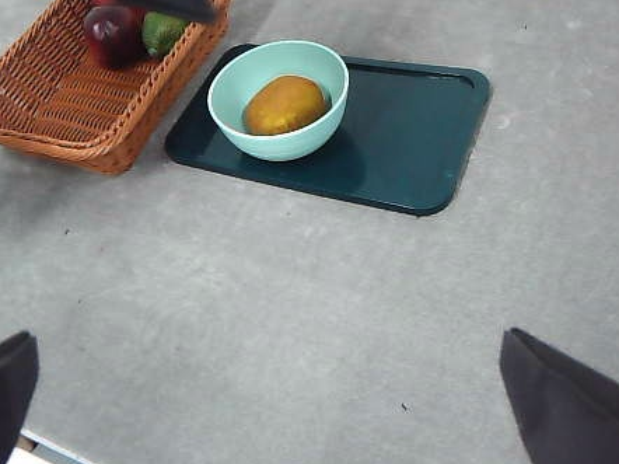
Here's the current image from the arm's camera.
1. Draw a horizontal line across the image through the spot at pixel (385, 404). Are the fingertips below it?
no
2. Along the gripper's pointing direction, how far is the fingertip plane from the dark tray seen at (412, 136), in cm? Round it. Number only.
42
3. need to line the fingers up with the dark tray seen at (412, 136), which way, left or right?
right
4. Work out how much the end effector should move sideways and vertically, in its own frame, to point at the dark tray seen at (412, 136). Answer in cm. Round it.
12 right, 7 down
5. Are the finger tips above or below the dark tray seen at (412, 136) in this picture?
below
